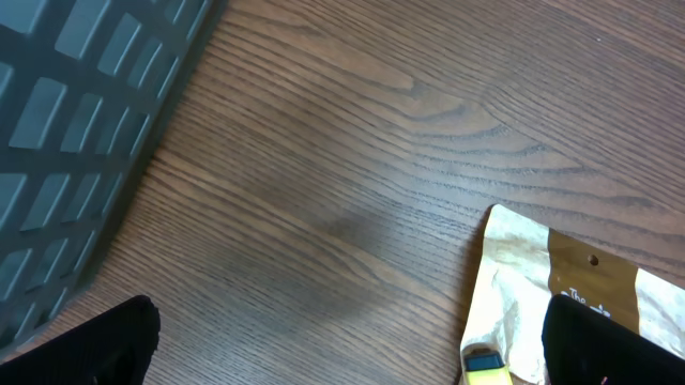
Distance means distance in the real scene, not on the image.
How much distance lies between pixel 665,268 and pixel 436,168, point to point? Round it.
7 inches
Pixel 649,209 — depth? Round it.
9 inches
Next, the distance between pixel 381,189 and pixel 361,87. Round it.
3 inches
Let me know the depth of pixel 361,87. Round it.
9 inches
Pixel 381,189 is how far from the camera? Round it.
9 inches
